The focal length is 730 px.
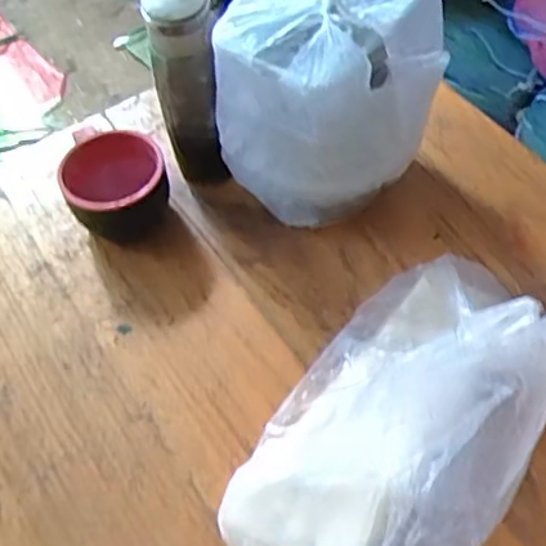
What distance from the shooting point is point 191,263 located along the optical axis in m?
0.69

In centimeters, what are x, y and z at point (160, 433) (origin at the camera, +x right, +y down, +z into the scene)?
(-9.2, 13.0, 59.6)

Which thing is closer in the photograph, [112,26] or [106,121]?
[106,121]

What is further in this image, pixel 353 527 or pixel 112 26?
pixel 112 26

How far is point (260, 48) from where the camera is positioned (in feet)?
1.82

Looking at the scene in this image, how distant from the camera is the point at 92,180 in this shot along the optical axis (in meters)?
0.68

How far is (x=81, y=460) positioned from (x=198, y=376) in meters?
0.12

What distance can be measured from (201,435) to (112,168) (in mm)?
261

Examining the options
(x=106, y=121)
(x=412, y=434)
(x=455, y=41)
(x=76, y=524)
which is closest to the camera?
(x=412, y=434)

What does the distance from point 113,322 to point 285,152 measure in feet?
0.71

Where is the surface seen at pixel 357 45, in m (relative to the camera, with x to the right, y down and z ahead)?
(0.064, -0.171, 0.553)

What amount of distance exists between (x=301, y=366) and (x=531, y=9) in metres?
0.67

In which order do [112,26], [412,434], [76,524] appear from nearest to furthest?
[412,434] → [76,524] → [112,26]

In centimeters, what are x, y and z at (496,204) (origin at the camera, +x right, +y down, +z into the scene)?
(21.6, -6.7, 70.1)

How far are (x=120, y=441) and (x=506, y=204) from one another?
1.370ft

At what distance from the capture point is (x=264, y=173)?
63.1 centimetres

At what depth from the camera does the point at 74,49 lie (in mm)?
1689

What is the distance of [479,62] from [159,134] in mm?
579

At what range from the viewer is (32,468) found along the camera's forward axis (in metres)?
0.58

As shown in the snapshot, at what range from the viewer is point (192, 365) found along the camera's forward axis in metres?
0.63

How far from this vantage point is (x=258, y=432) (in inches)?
23.18

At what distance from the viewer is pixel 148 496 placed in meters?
0.57

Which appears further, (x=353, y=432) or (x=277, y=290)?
(x=277, y=290)
